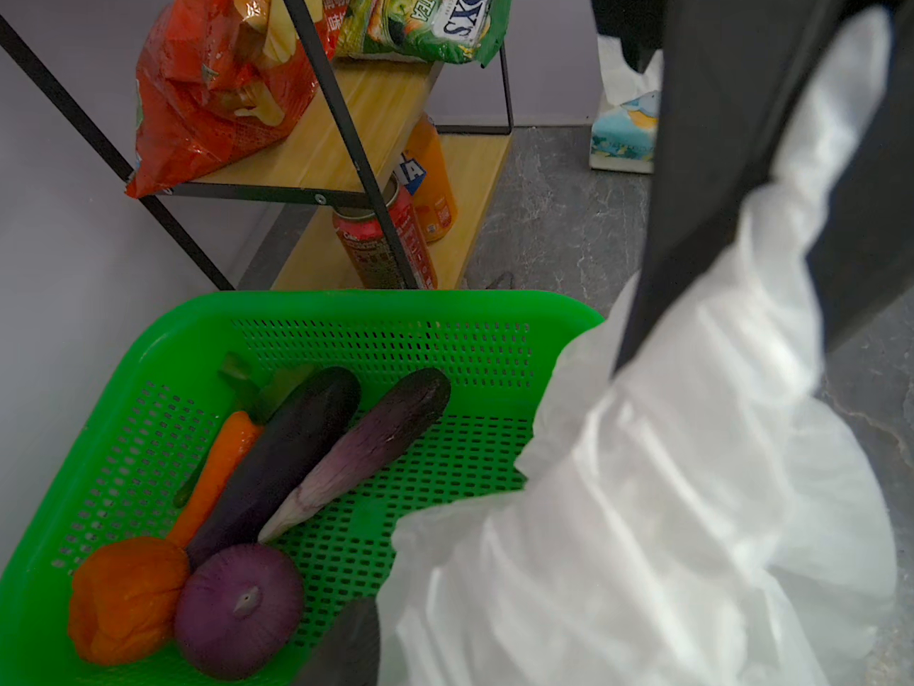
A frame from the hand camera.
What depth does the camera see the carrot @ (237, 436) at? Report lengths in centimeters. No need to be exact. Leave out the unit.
38
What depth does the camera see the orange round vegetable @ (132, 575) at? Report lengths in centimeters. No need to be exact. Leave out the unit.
29
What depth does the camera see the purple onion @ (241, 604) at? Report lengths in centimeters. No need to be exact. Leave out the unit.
29
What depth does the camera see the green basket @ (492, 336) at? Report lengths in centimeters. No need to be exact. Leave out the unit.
34
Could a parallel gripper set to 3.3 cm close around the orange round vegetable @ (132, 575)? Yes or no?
no
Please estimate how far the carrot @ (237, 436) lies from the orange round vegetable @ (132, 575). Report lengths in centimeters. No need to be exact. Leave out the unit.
11
